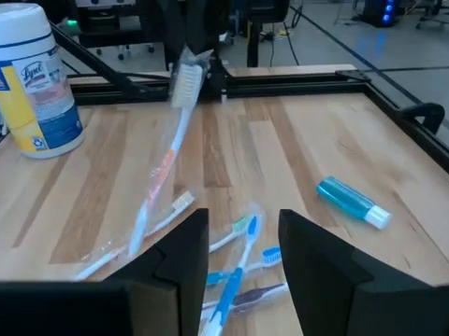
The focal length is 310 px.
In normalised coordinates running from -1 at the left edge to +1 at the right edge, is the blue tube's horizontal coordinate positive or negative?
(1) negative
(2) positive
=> 2
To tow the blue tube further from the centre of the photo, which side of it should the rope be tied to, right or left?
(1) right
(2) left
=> 1
